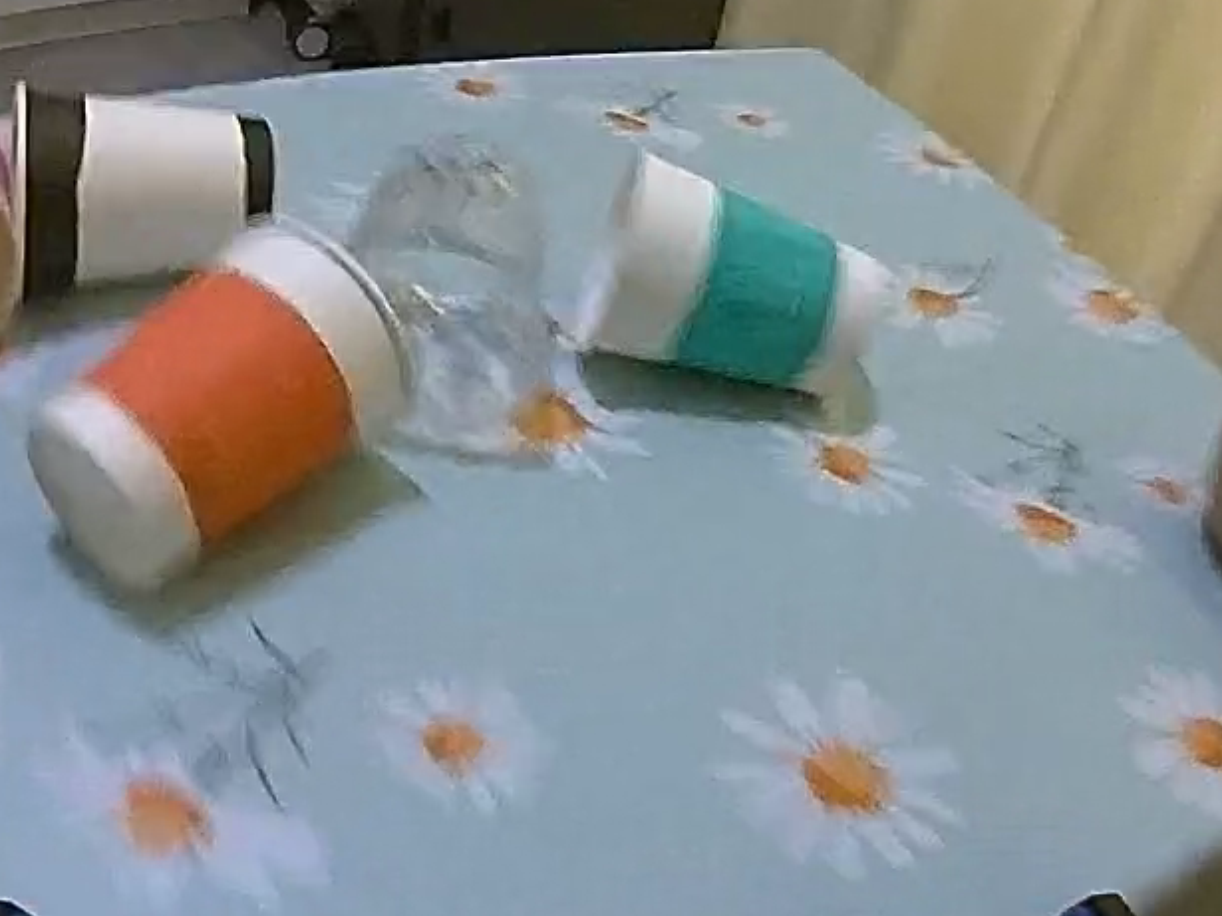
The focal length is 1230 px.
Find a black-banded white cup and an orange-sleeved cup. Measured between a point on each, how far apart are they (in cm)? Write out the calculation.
Black-banded white cup: at (148, 185), depth ~ 37.5 cm
Orange-sleeved cup: at (211, 412), depth ~ 29.6 cm
Gap in the image plane ~ 10.0 cm
Depth gap = 37.5 - 29.6 = 7.9 cm
Total distance = sqrt(gap in the image plane**2 + depth gap**2) = sqrt(10.0**2 + 7.9**2) = 12.7 cm
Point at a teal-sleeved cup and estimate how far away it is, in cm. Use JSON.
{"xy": [744, 277], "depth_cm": 38.5}
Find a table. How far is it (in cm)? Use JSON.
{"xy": [555, 837], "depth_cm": 28.2}
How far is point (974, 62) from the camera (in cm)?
116.0
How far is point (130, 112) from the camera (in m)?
0.37
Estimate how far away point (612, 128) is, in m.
0.56
